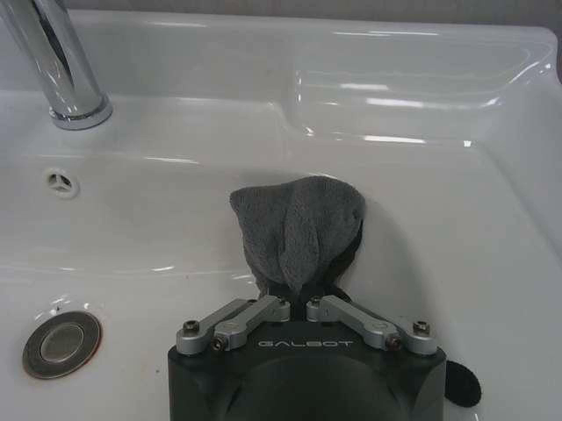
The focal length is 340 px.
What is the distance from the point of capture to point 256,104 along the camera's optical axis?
0.32 m

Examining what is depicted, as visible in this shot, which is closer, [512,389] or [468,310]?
[512,389]

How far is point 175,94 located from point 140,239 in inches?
5.50

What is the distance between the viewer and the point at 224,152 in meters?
0.28

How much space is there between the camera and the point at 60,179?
278mm

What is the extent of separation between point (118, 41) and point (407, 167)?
268mm

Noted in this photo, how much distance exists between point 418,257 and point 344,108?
0.498 ft

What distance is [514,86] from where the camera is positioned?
0.920ft

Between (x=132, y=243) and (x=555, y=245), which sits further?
(x=132, y=243)

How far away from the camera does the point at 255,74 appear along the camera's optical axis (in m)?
0.31

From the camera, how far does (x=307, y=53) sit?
29.3cm

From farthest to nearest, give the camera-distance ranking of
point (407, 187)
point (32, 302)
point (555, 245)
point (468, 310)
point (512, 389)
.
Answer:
point (32, 302), point (407, 187), point (555, 245), point (468, 310), point (512, 389)

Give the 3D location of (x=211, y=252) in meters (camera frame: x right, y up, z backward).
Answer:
(-0.059, -0.035, -0.306)

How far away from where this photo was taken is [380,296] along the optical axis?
0.655 ft

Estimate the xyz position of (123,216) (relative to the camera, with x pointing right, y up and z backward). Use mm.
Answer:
(-133, -3, -294)

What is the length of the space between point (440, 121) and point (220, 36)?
0.20 m

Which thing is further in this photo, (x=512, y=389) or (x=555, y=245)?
(x=555, y=245)

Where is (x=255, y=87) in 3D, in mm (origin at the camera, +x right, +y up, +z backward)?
(-19, 116, -313)

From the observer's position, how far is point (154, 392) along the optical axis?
25.9 cm

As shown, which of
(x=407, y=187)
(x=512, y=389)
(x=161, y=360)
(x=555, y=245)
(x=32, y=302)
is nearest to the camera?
(x=512, y=389)

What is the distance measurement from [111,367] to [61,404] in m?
0.04

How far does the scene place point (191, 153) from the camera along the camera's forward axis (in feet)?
0.90

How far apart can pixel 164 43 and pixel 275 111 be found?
0.11m
